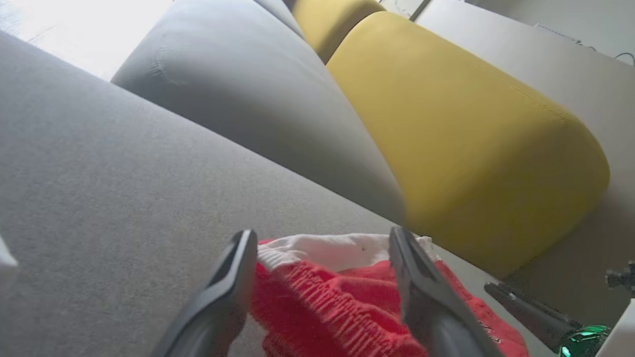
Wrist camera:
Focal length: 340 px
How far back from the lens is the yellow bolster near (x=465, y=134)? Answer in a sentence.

The z-distance from the camera to the yellow bolster near (x=465, y=134) is 688 mm.

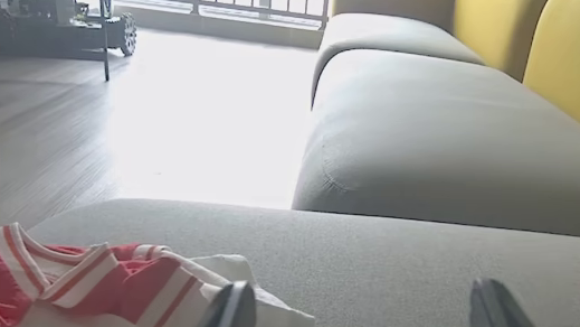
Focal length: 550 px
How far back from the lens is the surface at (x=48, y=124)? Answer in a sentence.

The z-distance from the camera to the surface at (x=48, y=124) is 1757 mm.

